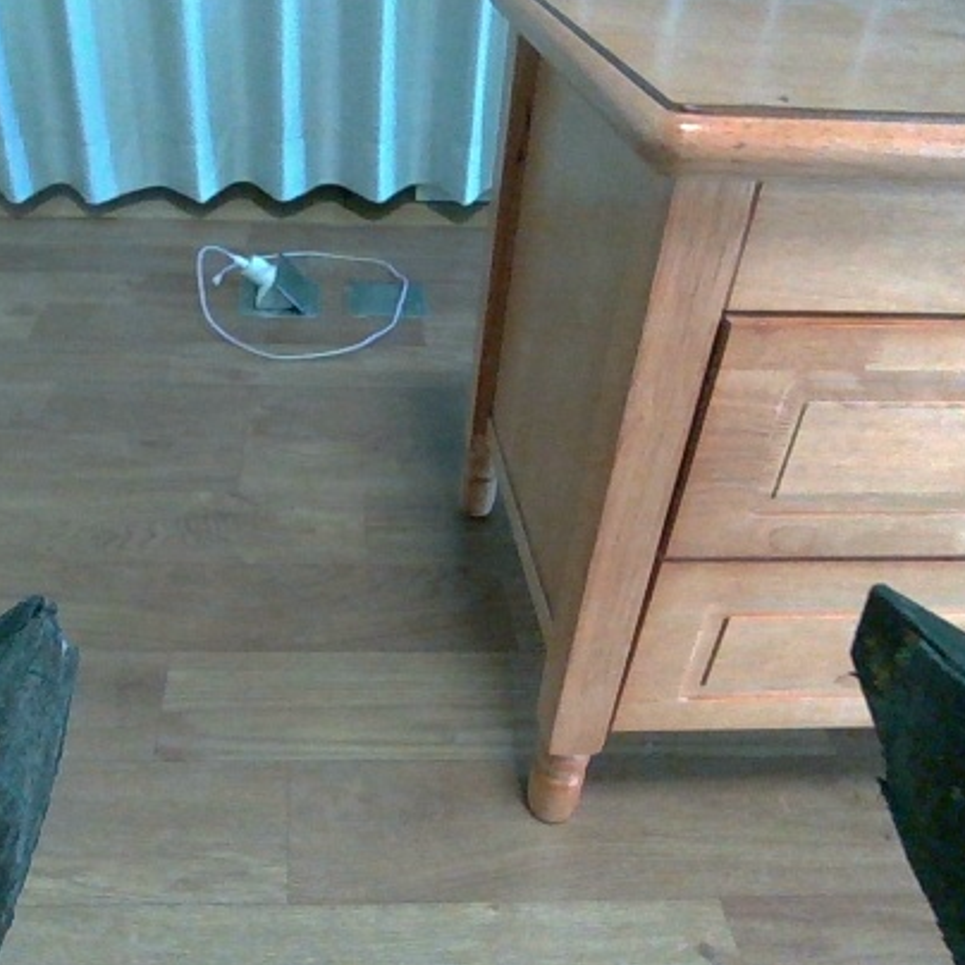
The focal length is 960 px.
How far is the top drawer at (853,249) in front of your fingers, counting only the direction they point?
13.2 in
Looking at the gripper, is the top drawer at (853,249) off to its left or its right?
Right
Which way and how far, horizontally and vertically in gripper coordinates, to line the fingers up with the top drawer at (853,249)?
8.5 in right, 2.7 in down
